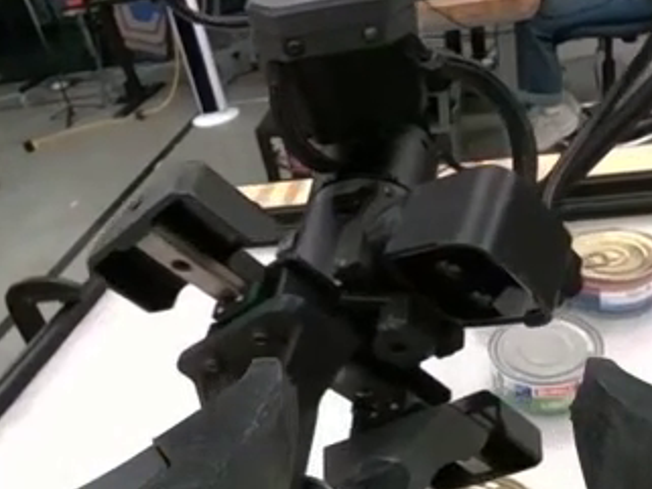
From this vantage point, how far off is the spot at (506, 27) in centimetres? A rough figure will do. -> 196 cm.
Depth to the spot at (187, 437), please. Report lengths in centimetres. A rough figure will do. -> The camera is 8 cm from the spot at (187, 437).
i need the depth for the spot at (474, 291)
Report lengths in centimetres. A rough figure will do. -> Estimated at 23 cm.
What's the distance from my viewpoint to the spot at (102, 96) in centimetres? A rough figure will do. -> 528 cm, roughly.
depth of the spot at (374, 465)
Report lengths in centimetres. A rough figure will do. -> 23 cm.
